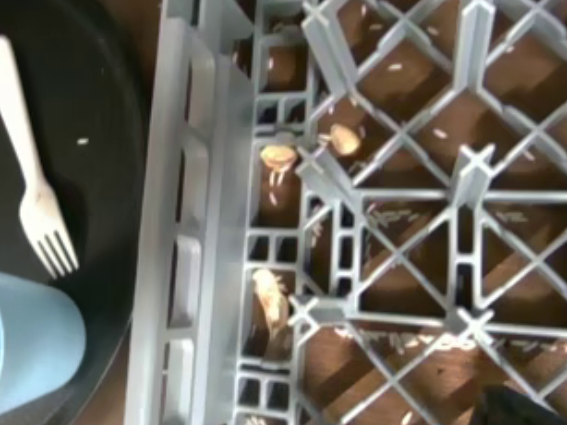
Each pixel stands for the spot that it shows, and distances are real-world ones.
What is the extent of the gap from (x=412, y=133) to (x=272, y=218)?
7.8cm

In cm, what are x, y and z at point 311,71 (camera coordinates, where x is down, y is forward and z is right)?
(-6.9, 29.7, 1.2)

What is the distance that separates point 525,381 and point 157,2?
0.27 metres

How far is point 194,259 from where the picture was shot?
0.797 feet

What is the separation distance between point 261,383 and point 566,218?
149 mm

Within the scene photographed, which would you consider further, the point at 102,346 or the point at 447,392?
the point at 102,346

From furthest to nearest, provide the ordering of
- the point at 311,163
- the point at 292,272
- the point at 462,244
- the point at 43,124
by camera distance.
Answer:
the point at 43,124 → the point at 292,272 → the point at 462,244 → the point at 311,163

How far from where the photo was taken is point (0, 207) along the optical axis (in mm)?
344

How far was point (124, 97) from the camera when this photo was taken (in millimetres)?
333

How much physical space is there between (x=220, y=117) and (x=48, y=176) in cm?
13.8

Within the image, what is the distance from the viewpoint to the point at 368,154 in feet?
0.98

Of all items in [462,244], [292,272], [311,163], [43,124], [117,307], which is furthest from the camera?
[43,124]

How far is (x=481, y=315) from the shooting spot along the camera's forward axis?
263mm

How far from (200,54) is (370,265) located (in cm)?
12.2

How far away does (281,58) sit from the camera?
0.31 meters

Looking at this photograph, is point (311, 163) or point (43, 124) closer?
point (311, 163)

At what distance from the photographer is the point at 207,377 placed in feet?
0.84

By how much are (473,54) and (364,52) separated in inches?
3.08

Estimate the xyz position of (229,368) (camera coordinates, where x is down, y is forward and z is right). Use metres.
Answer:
(0.072, 0.278, -0.026)

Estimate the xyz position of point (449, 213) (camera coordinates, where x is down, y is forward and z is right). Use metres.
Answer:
(0.000, 0.273, 0.070)

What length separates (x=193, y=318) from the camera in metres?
0.24

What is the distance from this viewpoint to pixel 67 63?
0.35m

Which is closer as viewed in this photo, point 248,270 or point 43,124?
point 248,270
